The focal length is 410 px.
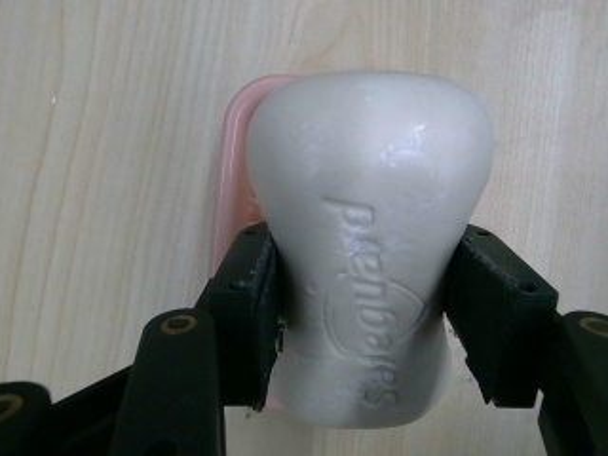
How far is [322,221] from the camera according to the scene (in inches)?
3.14

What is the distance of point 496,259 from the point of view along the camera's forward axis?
7.9cm

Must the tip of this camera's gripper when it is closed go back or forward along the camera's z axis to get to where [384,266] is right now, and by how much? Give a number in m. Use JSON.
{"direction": "back", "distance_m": 0.032}

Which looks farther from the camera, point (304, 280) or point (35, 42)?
point (35, 42)

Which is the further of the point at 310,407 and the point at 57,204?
the point at 57,204

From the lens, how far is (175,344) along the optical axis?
65 mm

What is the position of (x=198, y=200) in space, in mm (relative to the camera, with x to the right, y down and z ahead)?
(-48, -13, 192)

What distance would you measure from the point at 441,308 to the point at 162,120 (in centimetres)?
15.8

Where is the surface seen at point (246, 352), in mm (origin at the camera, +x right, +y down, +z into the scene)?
(-10, 22, 74)

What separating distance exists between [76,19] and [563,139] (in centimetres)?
23.1

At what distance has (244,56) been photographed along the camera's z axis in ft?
0.63

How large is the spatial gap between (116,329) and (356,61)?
163 millimetres

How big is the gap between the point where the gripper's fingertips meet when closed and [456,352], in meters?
0.09

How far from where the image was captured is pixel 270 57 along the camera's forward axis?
190 mm

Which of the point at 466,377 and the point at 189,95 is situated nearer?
the point at 466,377

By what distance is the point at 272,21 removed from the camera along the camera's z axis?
19.1 cm

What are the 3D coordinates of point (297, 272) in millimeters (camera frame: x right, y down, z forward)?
(-1, 9, 86)

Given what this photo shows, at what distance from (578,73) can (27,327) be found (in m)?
0.27

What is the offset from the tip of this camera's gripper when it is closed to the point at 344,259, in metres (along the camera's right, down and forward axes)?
(-0.008, -0.001, -0.032)

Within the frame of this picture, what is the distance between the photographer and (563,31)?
0.17m

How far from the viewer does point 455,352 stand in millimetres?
172

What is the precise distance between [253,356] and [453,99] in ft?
0.20

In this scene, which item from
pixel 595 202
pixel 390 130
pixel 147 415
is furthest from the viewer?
pixel 595 202

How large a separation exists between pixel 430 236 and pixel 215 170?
0.13 meters

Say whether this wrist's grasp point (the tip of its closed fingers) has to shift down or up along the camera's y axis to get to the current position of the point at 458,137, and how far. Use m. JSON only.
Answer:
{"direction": "up", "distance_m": 0.024}

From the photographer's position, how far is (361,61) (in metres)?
0.18

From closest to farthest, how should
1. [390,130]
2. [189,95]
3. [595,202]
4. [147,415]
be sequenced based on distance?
[147,415]
[390,130]
[595,202]
[189,95]
